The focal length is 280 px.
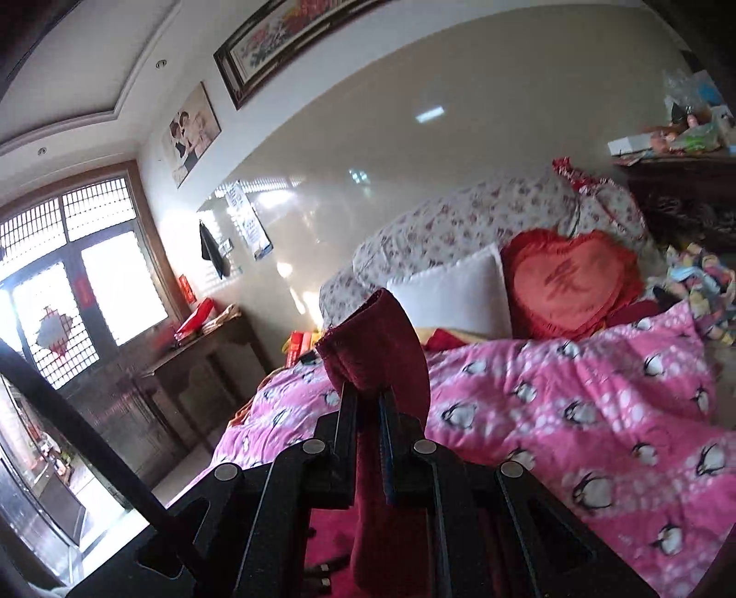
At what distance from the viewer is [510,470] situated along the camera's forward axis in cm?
6.1

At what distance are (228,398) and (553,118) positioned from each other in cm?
325.1

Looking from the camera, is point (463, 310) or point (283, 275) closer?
point (463, 310)

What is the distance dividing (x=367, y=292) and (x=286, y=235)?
2.431 ft

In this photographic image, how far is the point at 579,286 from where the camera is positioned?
1.845 ft

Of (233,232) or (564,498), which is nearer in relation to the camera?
(564,498)

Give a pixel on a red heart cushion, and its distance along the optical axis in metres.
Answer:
[571,285], 0.584 metres

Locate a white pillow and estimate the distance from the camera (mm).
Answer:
(455, 294), 786 mm

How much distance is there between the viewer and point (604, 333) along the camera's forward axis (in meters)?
0.410

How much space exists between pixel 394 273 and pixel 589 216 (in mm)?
718

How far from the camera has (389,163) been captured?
1.135 metres

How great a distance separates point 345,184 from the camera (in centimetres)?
126.5

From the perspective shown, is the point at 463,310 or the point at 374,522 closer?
the point at 374,522

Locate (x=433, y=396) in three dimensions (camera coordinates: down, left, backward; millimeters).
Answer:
(135, -120, -456)

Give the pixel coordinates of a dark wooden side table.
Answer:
(202, 359)

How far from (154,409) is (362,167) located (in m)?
2.473

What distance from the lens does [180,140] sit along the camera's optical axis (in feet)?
5.180

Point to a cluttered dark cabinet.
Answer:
(680, 183)

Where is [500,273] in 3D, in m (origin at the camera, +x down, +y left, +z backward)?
(-0.129, -0.405, -0.756)

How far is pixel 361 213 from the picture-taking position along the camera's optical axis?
50.92 inches

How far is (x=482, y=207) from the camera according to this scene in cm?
80.9
